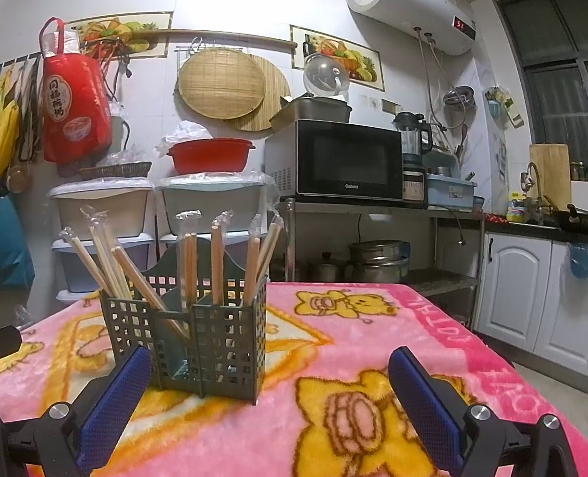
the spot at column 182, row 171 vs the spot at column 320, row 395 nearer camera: The spot at column 320, row 395.
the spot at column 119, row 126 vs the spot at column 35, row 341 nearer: The spot at column 35, row 341.
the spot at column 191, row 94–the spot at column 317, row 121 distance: 55.9 cm.
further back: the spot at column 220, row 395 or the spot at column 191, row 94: The spot at column 191, row 94.
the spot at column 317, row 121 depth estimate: 94.0 cm.
